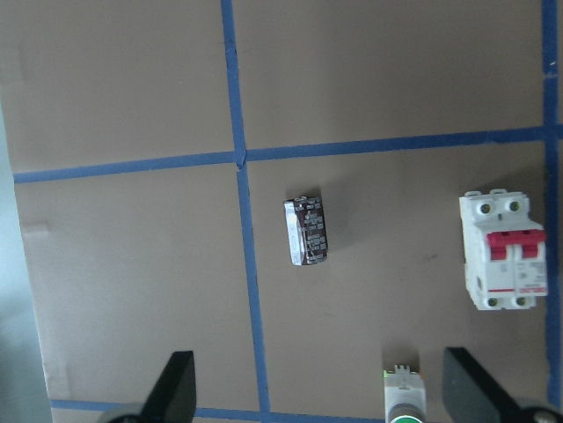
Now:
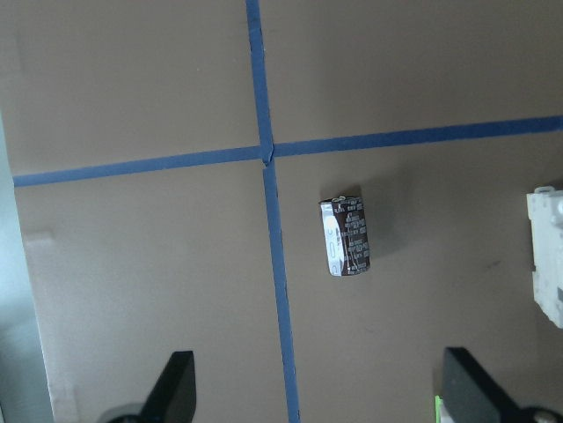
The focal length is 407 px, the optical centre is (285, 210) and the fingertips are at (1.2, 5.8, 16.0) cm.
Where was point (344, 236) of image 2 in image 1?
[303, 231]
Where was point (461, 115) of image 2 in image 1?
[405, 128]
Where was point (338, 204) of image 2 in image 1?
[299, 204]
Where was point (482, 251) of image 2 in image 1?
[422, 246]
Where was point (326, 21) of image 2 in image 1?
[292, 45]
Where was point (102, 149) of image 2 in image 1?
[95, 151]
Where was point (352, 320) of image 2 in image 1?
[312, 304]
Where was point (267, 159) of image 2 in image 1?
[240, 162]
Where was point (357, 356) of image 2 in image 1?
[317, 336]
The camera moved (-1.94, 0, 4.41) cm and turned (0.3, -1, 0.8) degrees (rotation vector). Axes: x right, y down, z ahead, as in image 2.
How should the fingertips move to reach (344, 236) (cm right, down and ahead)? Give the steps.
In image 1: (303, 231)
Lens distortion: small
Corrected for the turn = (303, 231) rotated by (-0.3, 1, -0.8) degrees = (310, 233)
Parallax in x = 310 - 344 = -34 px
Pixels from centre = 310 - 285 = 25 px
Depth = (focal length * move right - pixels from centre * move ahead) / parallax = (407 * (-1.94) - 25 * 4.41) / (-34) = (-789.58 - 110.25) / (-34) = -899.83 / (-34) = 26.5 cm
Right of the camera = (x - centre x) * depth / focal length = (344 - 285) * 26.5 / 407 = 3.8 cm
Down from the camera = (y - centre y) * depth / focal length = (236 - 210) * 26.5 / 407 = 1.7 cm
Offset = (right, down, depth) - fingertips = (3.8, 1.7, 26.5) - (1.2, 5.8, 16.0) = (2.6, -4.1, 10.5) cm
Would the fingertips close on that exact spot? no
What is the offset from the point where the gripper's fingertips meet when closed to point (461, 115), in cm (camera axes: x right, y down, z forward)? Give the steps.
In image 1: (405, 128)
Lens distortion: small
Corrected for the turn = (405, 128) rotated by (-0.3, 1, -0.8) degrees = (411, 128)
Parallax in x = 411 - 461 = -50 px
Pixels from centre = 411 - 285 = 126 px
Depth = (focal length * move right - pixels from centre * move ahead) / parallax = (407 * (-1.94) - 126 * 4.41) / (-50) = (-789.58 - 555.66) / (-50) = -1345.24 / (-50) = 26.9 cm
Right of the camera = (x - centre x) * depth / focal length = (461 - 285) * 26.9 / 407 = 11.6 cm
Down from the camera = (y - centre y) * depth / focal length = (115 - 210) * 26.9 / 407 = -6.3 cm
Offset = (right, down, depth) - fingertips = (11.6, -6.3, 26.9) - (1.2, 5.8, 16.0) = (10.4, -12.1, 10.9) cm
Would the fingertips close on that exact spot? no
